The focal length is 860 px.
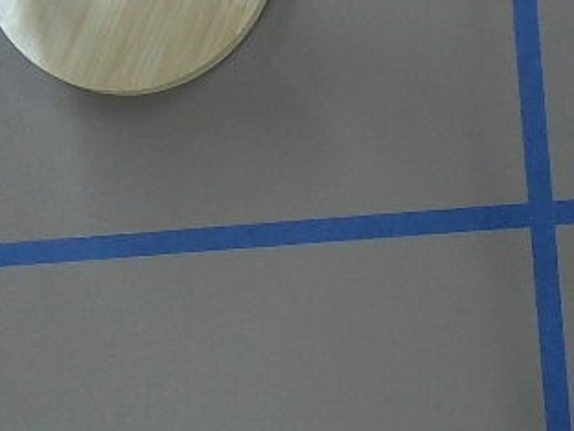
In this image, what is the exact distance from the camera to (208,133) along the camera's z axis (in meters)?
0.366

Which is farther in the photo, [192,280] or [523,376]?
[192,280]

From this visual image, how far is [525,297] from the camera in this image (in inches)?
13.40

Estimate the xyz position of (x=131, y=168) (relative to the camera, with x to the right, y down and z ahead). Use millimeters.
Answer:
(-66, -20, 370)

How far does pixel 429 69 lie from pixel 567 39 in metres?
0.057

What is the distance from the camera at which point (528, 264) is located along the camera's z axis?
341mm

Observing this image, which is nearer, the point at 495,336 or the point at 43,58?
the point at 495,336

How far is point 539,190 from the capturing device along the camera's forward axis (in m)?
0.343

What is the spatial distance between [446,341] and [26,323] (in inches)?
6.99

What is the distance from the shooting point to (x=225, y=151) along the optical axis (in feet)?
1.194

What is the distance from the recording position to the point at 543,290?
33.9 cm

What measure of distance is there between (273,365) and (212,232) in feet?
0.200

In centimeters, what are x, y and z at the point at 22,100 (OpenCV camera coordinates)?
(-11.3, -5.0, 37.9)

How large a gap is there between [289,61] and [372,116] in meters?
0.042

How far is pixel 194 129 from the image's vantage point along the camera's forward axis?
0.367 m

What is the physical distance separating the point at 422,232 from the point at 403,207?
0.013 metres

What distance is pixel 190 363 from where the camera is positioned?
0.360 m

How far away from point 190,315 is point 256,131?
0.269 feet

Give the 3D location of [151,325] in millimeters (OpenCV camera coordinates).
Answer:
(-57, 46, 363)

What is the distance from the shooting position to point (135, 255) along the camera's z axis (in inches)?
14.44
